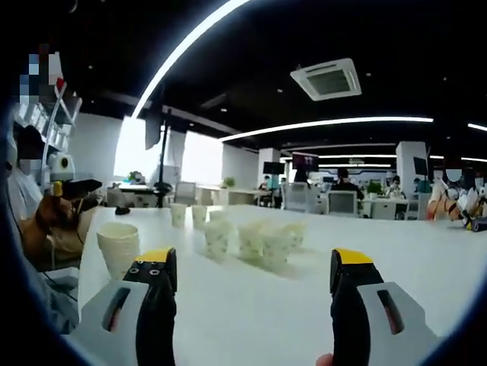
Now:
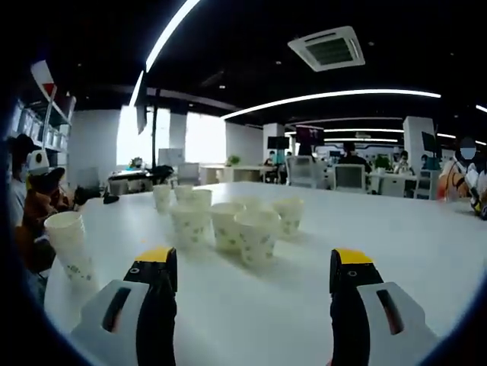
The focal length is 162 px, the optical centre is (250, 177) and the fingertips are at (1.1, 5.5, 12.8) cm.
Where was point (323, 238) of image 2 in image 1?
[319, 255]
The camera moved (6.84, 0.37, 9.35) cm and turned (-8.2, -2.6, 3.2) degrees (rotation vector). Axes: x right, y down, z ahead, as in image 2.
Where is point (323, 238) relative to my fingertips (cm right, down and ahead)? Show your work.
Same point in image 1: (319, 255)
Lens distortion: too large to triangulate
Depth ≈ 32.1 cm
Right of the camera ≈ 16.3 cm
Down from the camera ≈ 13.6 cm
From the fingertips = (right, down, depth) − fingertips = (16.3, 13.6, 32.1) − (1.1, 5.5, 12.8) = (15.2, 8.1, 19.3) cm
Would the fingertips close on that exact spot? no
